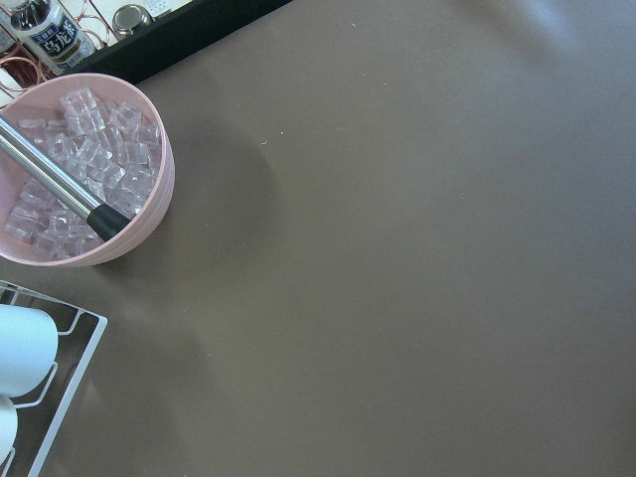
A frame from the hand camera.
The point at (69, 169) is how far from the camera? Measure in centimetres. 46.1 centimetres.
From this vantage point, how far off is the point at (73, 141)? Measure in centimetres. 47.2 centimetres.
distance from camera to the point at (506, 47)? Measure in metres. 0.527 metres.
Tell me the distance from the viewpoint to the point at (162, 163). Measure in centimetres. 42.3 centimetres.
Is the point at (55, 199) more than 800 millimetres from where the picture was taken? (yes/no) No.
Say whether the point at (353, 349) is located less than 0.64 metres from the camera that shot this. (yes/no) Yes.
